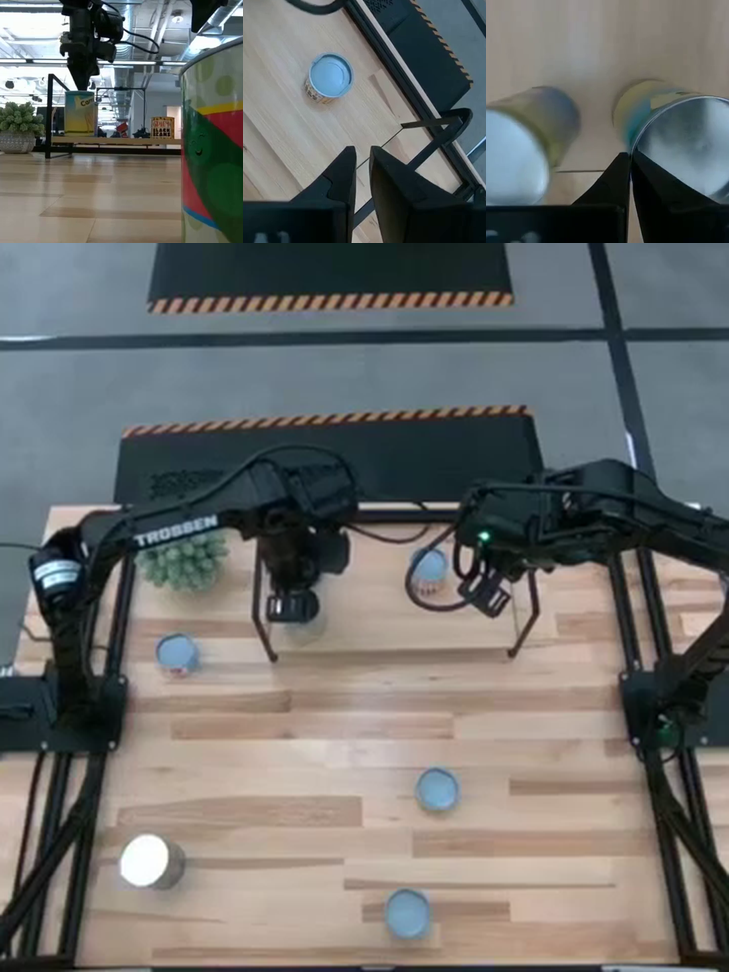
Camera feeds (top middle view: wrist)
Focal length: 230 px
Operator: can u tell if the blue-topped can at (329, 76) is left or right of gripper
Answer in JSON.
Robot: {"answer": "left"}
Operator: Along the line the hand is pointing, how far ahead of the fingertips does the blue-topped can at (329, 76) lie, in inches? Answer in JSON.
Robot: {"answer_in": 9.0}
